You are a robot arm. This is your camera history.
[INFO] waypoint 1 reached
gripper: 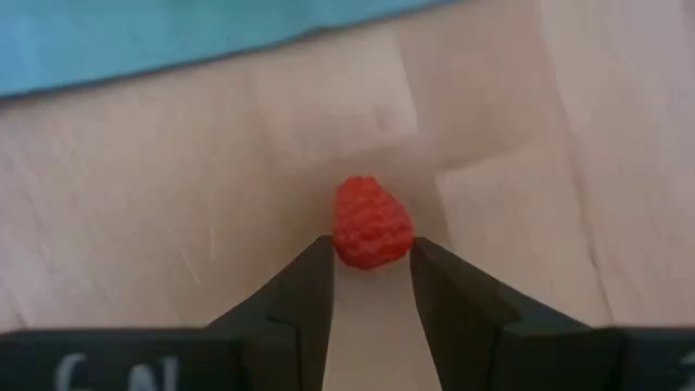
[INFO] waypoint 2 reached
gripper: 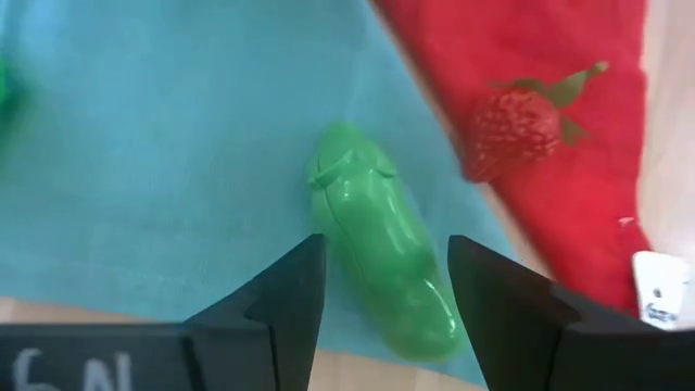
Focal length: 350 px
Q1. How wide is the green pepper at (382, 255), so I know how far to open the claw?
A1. Probably around 0.031 m.

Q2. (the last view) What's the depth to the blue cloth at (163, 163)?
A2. Close to 0.120 m.

